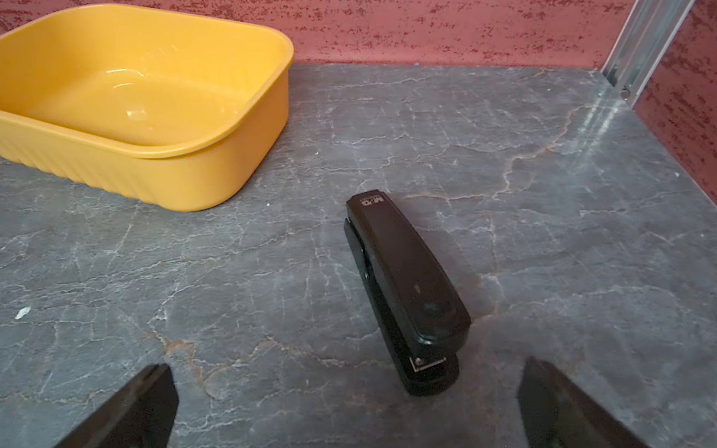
Q: Give the depth of pixel x=614, y=76 relative to the camera.
A: Roughly 42.1cm from the viewpoint.
Q: i need the depth for pixel x=604, y=286
A: It's roughly 23.5cm from the lens.
Q: How far does the camera sit from pixel x=195, y=40?
A: About 31.8cm.
Q: what's the real distance pixel x=604, y=286 to pixel x=326, y=227
A: 17.5cm or so.
Q: I want to know how far pixel x=466, y=411 is from the camera.
A: 19.0cm from the camera.
